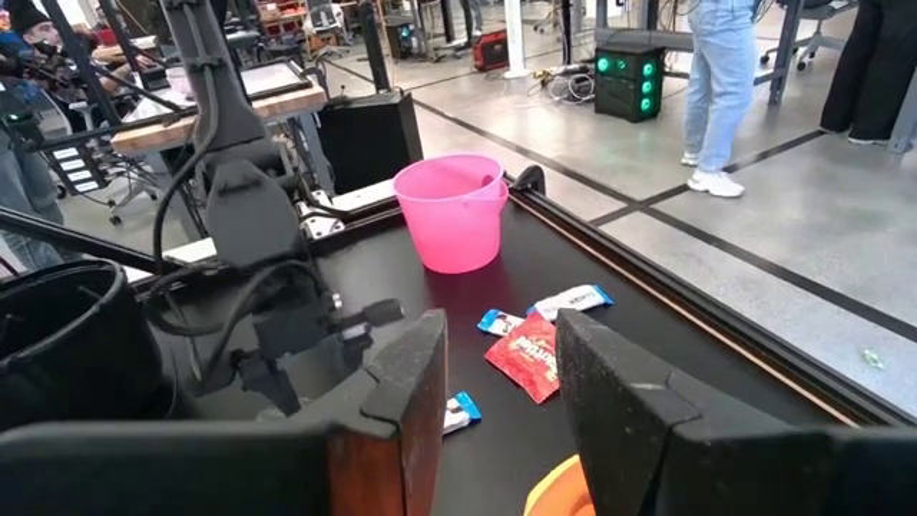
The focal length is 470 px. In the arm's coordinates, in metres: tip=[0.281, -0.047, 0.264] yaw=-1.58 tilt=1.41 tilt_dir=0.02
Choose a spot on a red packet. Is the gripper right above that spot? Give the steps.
Red packet: pixel (520, 353)
Spot straight below the gripper: below the picture
Offset right in the picture ≈ 0.010 m
Offset up in the picture ≈ 0.265 m
Picture right, in the arm's axes = (cos(yaw), sin(yaw)) = (cos(-1.58), sin(-1.58)) = (-0.009, -1.000)
Picture up, in the arm's axes = (-sin(yaw), cos(yaw)) = (1.000, -0.009)
Move = offset right × picture right + offset up × picture up = 0.010 × (-0.009, -1.000) + 0.265 × (1.000, -0.009) = (0.265, -0.012) m
Goal = tip + move = (0.281, -0.047) + (0.265, -0.012) = (0.546, -0.059) m
Distance to move = √(0.265² + (-0.012)²) = 0.265 m
Lined up (within 0.02 m)? 0.265 ≥ 0.02, so no
